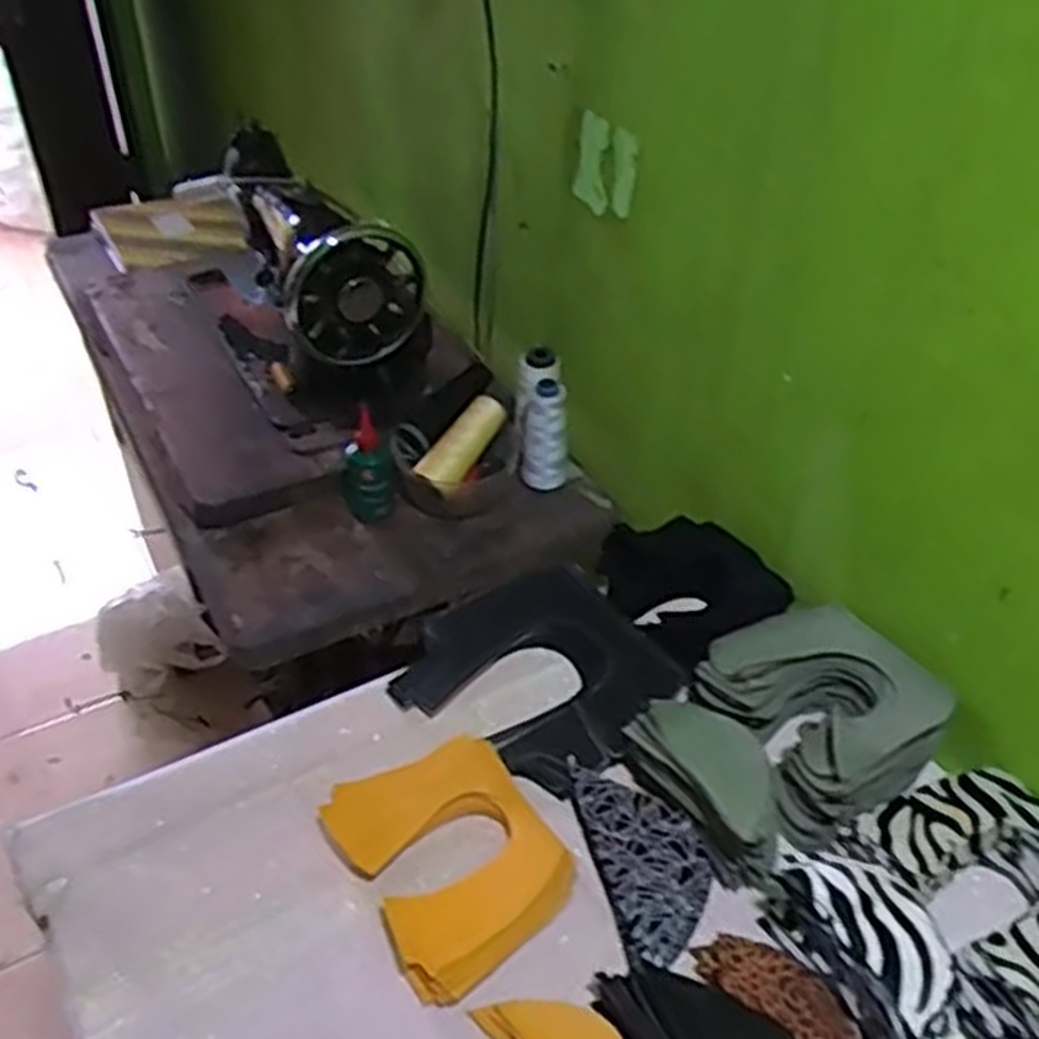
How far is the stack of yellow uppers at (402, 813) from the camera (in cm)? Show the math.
Endpoints: (339, 783), (461, 999)
True span ≈ 16.6 cm
Span in pixels = √((461 - 339)² + (999 - 783)²) = 248 px
Focal length ≈ 1020 px
Depth = focal length × true span / span in pixels = 1020 × 16.6 / 248 = 68.3 cm
